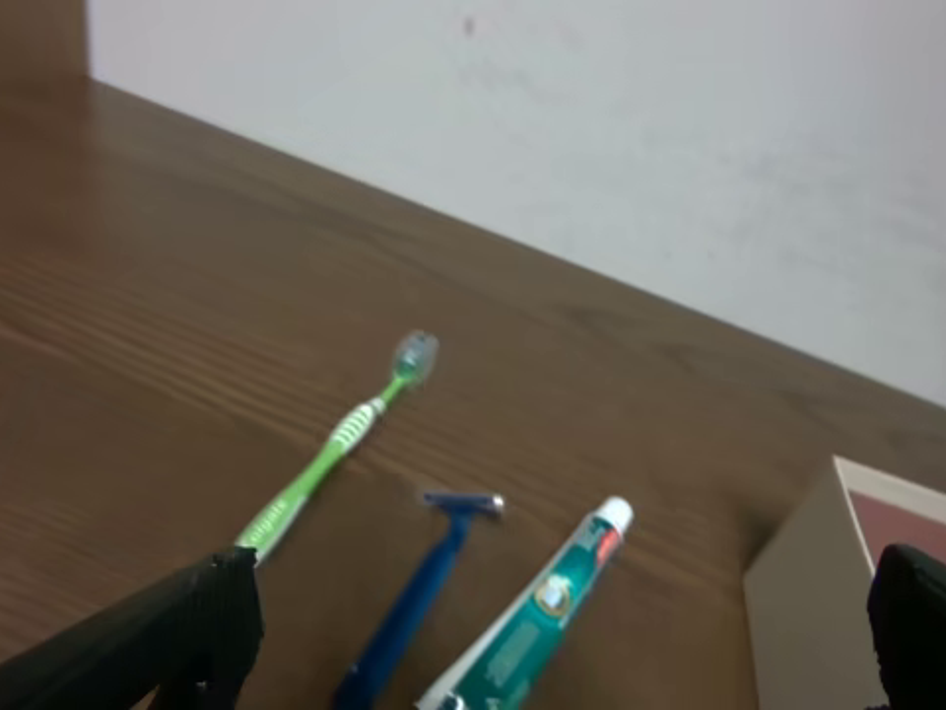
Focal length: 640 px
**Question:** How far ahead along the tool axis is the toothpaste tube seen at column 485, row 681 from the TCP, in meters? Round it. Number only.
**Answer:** 0.09

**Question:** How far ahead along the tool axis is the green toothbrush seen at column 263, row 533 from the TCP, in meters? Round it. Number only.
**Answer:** 0.14

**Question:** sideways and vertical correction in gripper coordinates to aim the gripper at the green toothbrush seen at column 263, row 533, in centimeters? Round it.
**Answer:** 12 left; 11 down

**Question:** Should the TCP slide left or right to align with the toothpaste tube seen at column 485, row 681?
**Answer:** left

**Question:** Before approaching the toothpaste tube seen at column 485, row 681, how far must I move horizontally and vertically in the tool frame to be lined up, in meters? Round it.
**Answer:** 0.03 left; 0.14 down

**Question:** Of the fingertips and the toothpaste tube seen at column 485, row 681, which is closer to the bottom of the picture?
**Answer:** the toothpaste tube seen at column 485, row 681

